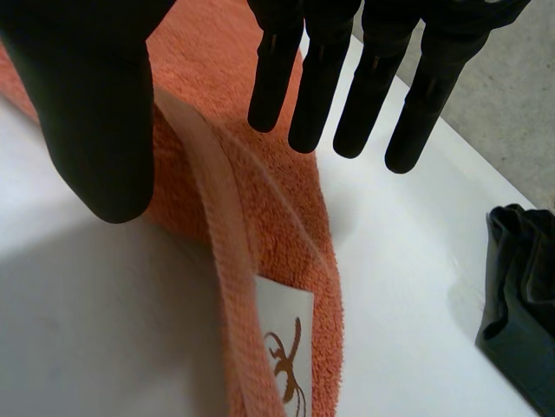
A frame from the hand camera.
Need depth of point (120,277) from the camera. In m, please. -> Maybe 0.116 m.
Need depth of point (158,257) from the camera. In m, please. -> Maybe 0.127 m.
Need depth of point (512,221) from the camera. In m, please. -> Maybe 0.312 m.
Need depth of point (328,374) from the camera. In m, please. -> Maybe 0.134 m.
Need depth of point (541,222) from the camera. In m, please. -> Maybe 0.309 m.
Need depth of point (364,361) from the camera. In m, please. -> Maybe 0.151 m.
What depth would a depth sensor at the camera report for point (549,91), in m? -> 0.463 m, roughly.
